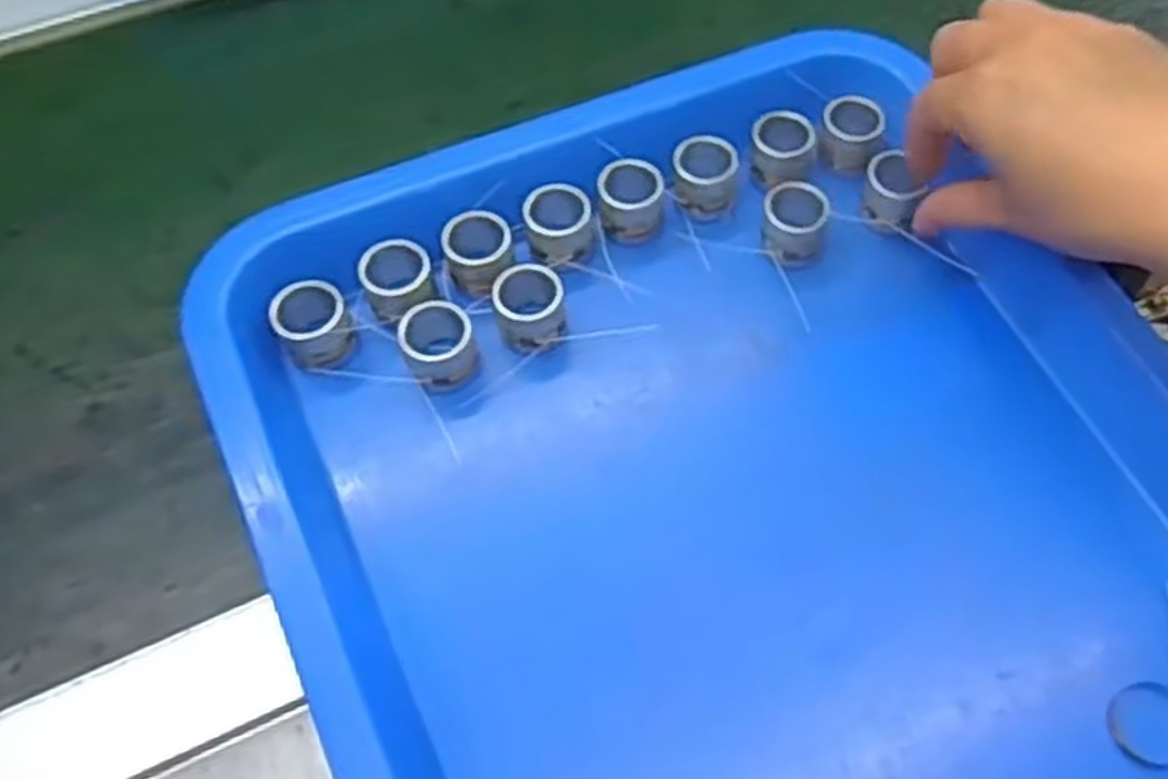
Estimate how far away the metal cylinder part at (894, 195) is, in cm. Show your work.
Edges: (894, 149), (894, 231)
Actual size ≈ 3.2 cm
Apparent size = 231 - 149 = 82 px
Focal length ≈ 1040 px
Distance from the camera = focal length · actual size / apparent size = 1040 · 3.2 / 82 = 40.6 cm
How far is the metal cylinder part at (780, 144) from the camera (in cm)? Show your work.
Edges: (778, 110), (778, 185)
Actual size ≈ 3.0 cm
Apparent size = 185 - 110 = 75 px
Distance from the camera = focal length · actual size / apparent size = 1040 · 3.0 / 75 = 41.6 cm
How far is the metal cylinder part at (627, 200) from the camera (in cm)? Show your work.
Edges: (631, 158), (631, 242)
Actual size ≈ 3.2 cm
Apparent size = 242 - 158 = 84 px
Distance from the camera = focal length · actual size / apparent size = 1040 · 3.2 / 84 = 39.6 cm
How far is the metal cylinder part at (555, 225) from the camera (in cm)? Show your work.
Edges: (556, 183), (556, 268)
Actual size ≈ 3.3 cm
Apparent size = 268 - 183 = 85 px
Distance from the camera = focal length · actual size / apparent size = 1040 · 3.3 / 85 = 40.4 cm
